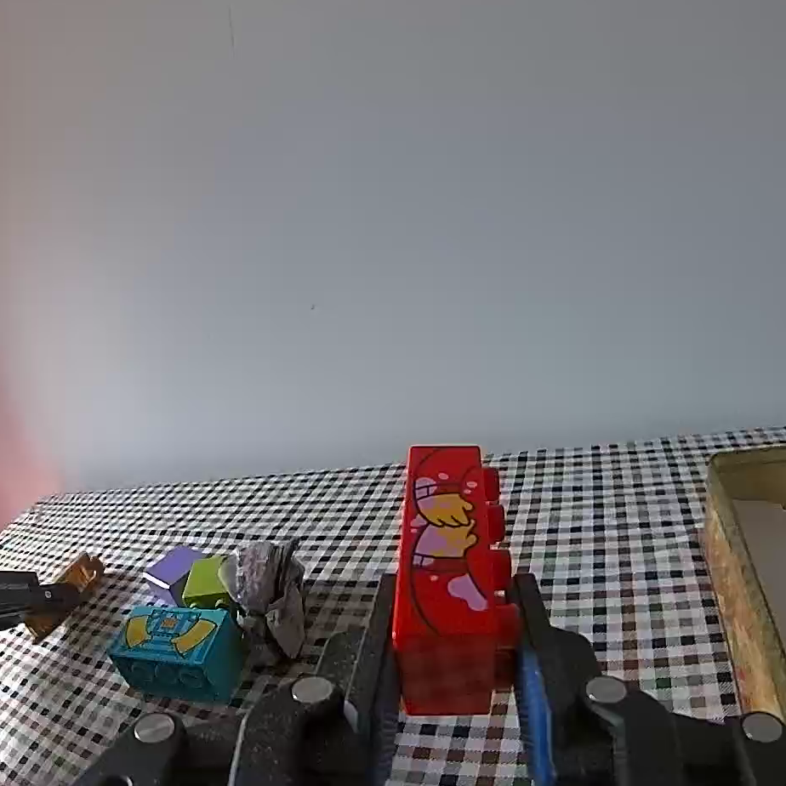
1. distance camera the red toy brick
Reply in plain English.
The estimated depth of the red toy brick from the camera is 94 millimeters.
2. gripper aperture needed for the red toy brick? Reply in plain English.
Measured across, the red toy brick comes to 25 millimeters.
